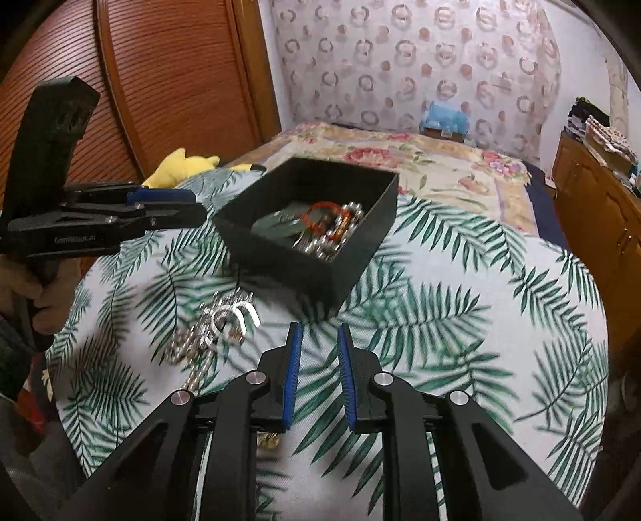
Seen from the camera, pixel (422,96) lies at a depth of 1422 millimetres.
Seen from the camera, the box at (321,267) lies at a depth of 156 millimetres.
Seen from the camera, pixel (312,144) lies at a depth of 1162 millimetres.
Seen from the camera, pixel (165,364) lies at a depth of 175 millimetres.
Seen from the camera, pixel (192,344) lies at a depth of 183 millimetres.
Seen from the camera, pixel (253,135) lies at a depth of 1236 millimetres.
